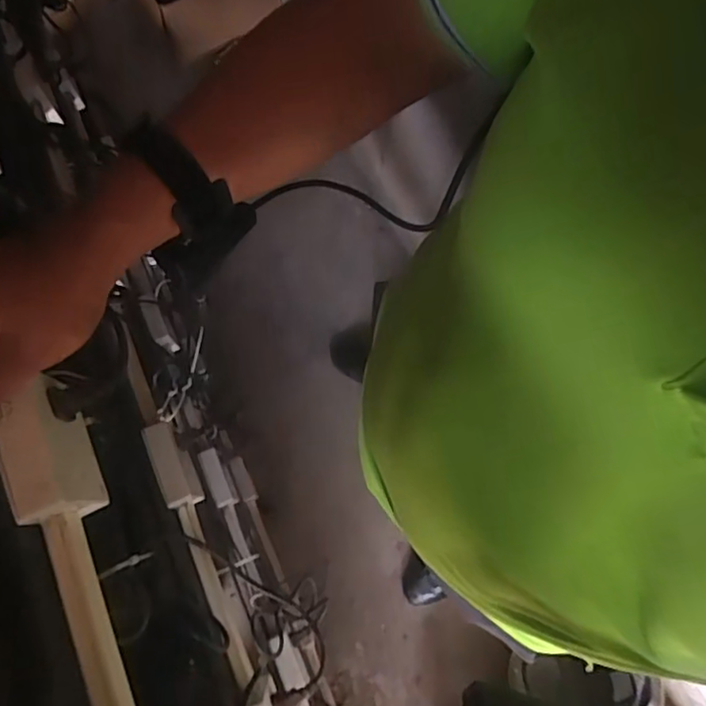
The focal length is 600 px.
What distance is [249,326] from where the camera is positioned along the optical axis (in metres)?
1.395

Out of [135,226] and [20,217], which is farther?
[20,217]

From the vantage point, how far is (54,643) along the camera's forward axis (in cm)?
30.5

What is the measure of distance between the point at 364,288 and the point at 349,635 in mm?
759

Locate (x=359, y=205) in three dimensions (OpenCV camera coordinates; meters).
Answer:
(0.012, -0.358, 1.414)

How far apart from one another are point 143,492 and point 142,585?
0.088m

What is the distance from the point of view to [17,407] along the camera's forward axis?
32.9cm

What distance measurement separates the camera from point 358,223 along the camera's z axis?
4.686 ft

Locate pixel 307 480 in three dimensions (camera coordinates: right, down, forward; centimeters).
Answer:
(-10.1, 26.8, 130.3)

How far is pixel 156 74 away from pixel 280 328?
2.243 ft

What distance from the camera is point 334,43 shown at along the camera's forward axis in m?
0.333

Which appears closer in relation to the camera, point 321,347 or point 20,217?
point 20,217

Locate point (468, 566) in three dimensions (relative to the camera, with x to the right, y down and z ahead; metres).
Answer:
(0.064, 0.119, 0.356)

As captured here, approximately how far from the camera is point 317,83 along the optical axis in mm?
342

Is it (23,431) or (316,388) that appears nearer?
(23,431)

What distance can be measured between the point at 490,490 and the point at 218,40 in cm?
144.3

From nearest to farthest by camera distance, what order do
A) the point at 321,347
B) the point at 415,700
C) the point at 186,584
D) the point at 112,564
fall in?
the point at 112,564 → the point at 186,584 → the point at 415,700 → the point at 321,347

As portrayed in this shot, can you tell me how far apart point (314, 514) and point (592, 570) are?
1076 millimetres

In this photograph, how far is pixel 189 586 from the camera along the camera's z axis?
0.580 m

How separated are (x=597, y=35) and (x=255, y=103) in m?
0.206

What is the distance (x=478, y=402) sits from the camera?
277 millimetres

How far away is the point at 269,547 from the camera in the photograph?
1.145 m

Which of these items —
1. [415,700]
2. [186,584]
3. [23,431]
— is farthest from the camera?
[415,700]
